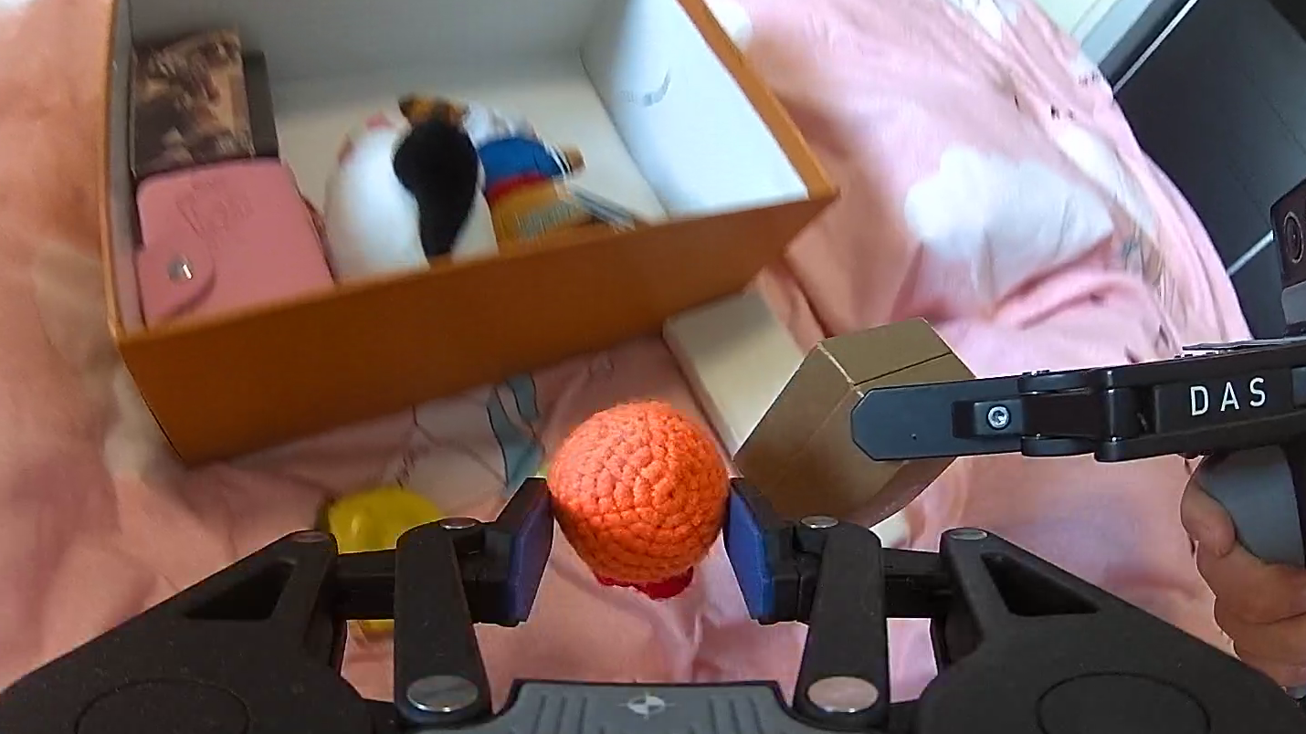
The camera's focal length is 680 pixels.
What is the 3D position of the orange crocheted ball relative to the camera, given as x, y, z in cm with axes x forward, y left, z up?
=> (13.0, 0.1, -2.9)
